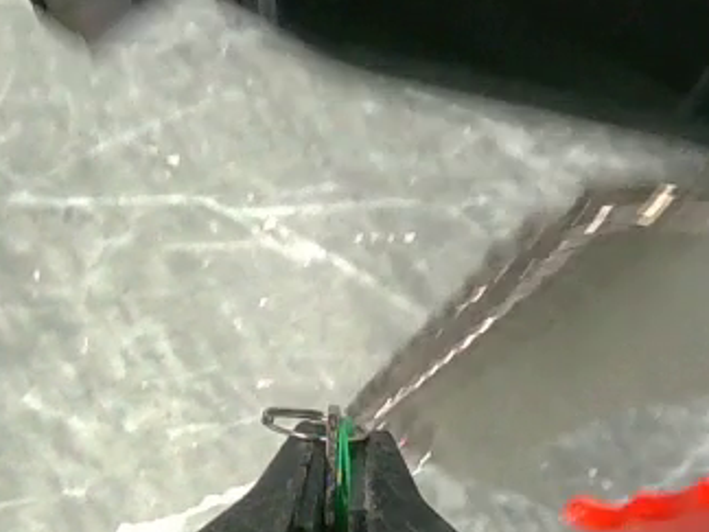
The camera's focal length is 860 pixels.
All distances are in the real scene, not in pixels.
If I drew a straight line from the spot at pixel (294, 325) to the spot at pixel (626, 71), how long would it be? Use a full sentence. The spot at pixel (626, 71) lies at a distance from the spot at pixel (294, 325) of about 39.8 cm.
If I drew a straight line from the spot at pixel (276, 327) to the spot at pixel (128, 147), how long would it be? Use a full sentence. The spot at pixel (128, 147) lies at a distance from the spot at pixel (276, 327) of about 13.7 cm.
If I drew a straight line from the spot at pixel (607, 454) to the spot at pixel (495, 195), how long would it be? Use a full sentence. The spot at pixel (495, 195) lies at a distance from the spot at pixel (607, 454) of about 17.2 cm.
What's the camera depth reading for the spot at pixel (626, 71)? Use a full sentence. The image puts the spot at pixel (626, 71) at a depth of 9.2 cm.
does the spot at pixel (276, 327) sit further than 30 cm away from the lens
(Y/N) Y
